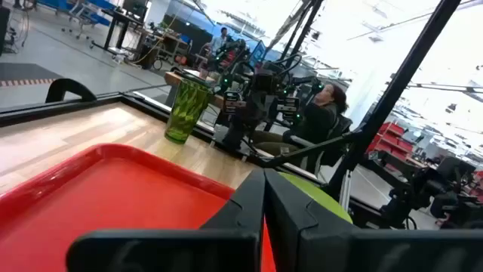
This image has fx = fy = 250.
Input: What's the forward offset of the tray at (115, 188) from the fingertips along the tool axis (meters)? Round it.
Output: 0.23 m.
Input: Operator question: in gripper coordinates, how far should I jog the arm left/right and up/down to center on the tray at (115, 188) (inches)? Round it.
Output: 8 in left; 6 in down.
